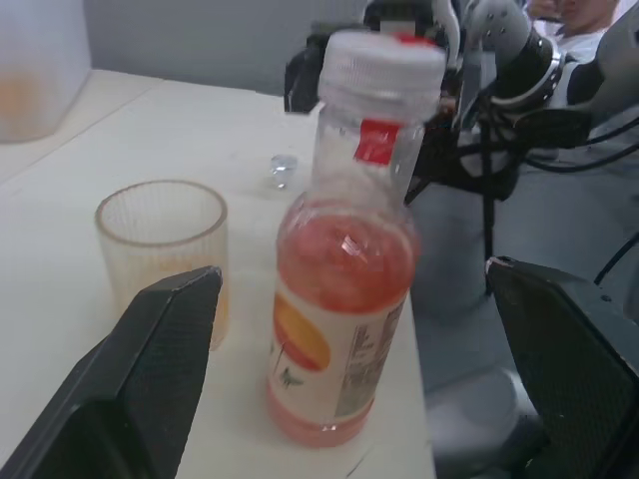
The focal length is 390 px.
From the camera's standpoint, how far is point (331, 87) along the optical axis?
0.130m

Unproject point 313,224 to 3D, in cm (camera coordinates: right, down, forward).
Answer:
(-0.3, -0.7, 16.3)

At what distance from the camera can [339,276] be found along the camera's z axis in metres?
0.162

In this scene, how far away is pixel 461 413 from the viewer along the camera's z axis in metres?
0.397

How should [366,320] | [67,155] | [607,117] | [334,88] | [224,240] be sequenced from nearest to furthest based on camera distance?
[334,88] → [366,320] → [224,240] → [607,117] → [67,155]

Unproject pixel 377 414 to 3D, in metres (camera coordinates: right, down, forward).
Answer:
(0.035, 0.104, 0.239)

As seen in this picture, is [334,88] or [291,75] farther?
[291,75]

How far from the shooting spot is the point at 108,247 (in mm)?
202

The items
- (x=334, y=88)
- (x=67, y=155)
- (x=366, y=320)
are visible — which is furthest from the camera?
(x=67, y=155)

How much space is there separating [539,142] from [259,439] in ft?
1.180

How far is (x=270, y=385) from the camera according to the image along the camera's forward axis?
0.715 feet

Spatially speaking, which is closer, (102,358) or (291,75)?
(102,358)

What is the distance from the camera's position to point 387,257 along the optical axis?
162 mm

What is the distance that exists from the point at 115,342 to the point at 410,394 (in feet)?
0.735

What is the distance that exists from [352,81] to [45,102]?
469 mm

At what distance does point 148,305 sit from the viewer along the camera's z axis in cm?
7.2

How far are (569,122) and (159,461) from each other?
1.349 ft

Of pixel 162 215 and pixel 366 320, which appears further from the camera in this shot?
pixel 162 215

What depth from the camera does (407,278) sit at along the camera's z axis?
16.9cm

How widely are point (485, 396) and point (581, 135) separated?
264 millimetres

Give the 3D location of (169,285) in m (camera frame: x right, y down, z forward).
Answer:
(-0.030, 0.009, 0.079)

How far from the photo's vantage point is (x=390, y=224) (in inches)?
6.42

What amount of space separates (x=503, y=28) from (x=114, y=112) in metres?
0.513
